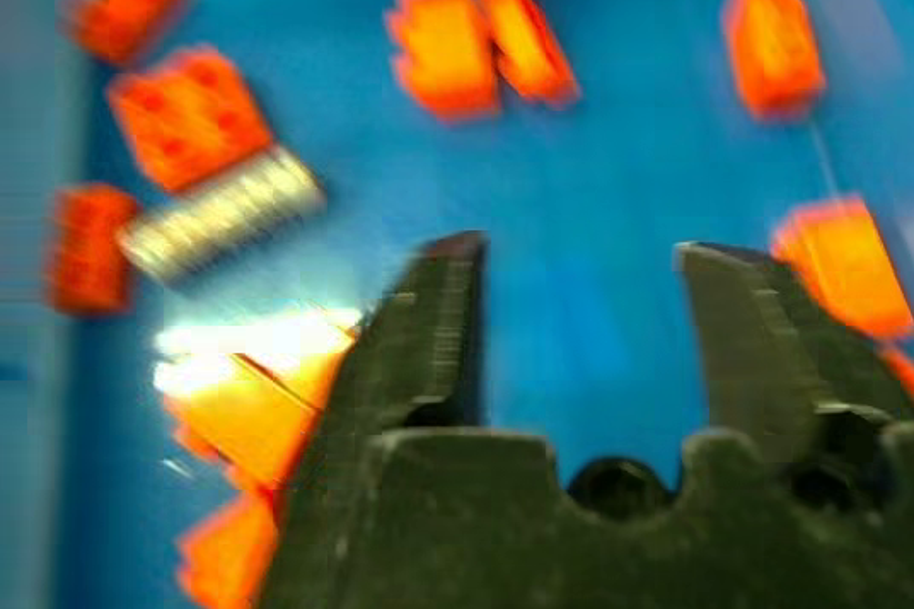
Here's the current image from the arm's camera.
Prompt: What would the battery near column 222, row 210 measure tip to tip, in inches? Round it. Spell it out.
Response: Two inches.

